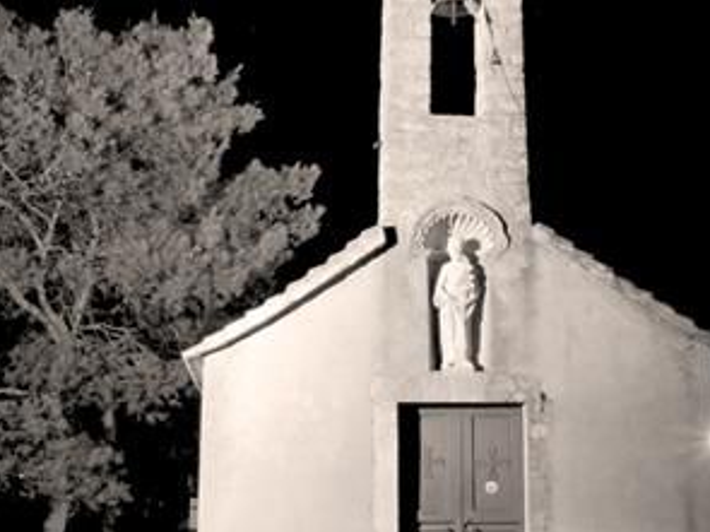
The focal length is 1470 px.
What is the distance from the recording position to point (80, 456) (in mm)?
23602

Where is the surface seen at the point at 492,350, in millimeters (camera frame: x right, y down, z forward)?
(1418, 873, 15350)

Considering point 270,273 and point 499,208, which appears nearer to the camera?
point 499,208

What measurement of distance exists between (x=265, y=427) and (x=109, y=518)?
10952mm

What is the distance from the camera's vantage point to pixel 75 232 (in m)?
24.8

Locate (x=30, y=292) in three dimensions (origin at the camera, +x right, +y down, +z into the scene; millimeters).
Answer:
(-5640, 459, 25275)

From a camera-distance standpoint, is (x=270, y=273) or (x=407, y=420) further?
(x=270, y=273)

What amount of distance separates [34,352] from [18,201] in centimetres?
257

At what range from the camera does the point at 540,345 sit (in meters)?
15.4

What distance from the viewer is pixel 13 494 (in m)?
25.4

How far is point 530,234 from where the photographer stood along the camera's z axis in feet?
51.0

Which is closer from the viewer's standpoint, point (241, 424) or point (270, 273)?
point (241, 424)

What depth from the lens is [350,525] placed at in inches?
584

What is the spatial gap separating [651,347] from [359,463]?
3.24m

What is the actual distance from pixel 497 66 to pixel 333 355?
141 inches

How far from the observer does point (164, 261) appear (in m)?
23.4

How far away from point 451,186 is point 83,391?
35.0 feet

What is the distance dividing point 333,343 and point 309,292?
1.90ft

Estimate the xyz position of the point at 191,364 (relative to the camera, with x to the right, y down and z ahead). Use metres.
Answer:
(-1.71, 1.03, 15.29)

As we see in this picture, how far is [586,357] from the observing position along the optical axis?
15317 mm

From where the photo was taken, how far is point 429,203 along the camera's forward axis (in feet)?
51.0
